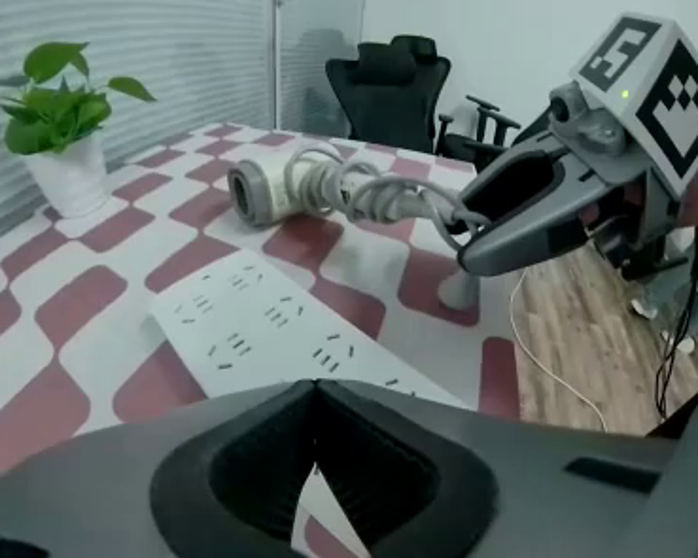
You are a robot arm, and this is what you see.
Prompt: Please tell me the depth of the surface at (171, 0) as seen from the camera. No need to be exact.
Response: 35 centimeters

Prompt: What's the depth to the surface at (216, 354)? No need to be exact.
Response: 15 centimeters

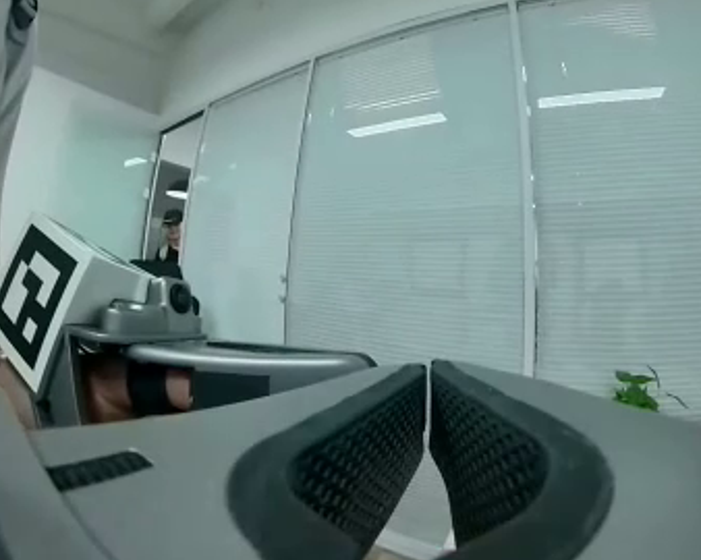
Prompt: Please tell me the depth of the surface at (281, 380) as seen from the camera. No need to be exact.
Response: 12 centimeters

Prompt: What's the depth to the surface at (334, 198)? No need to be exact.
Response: 142 centimeters

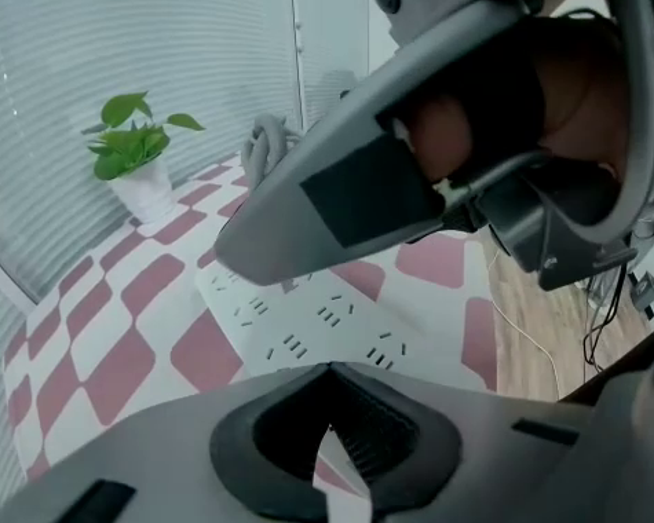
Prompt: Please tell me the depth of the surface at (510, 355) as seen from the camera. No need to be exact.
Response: 79 centimeters

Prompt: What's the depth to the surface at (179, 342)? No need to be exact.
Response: 15 centimeters

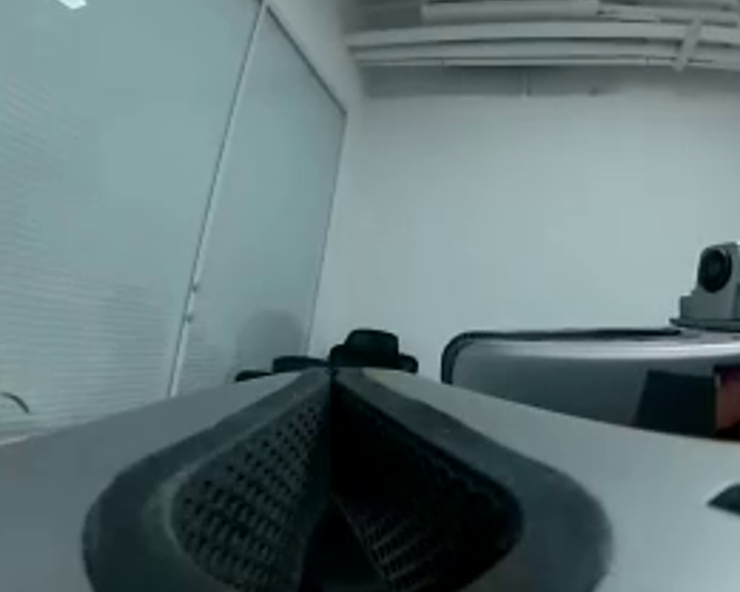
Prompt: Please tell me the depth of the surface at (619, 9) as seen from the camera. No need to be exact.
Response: 186 centimeters

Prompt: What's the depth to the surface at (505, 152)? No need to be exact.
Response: 247 centimeters

